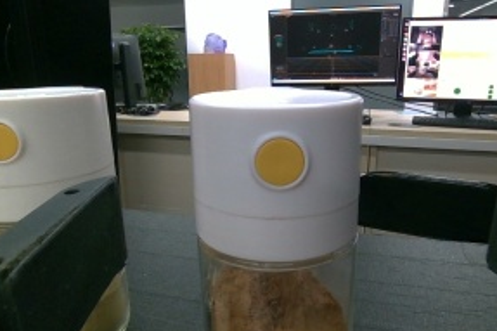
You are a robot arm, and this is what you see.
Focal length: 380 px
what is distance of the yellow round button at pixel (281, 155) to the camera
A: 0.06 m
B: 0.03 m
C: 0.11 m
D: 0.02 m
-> C
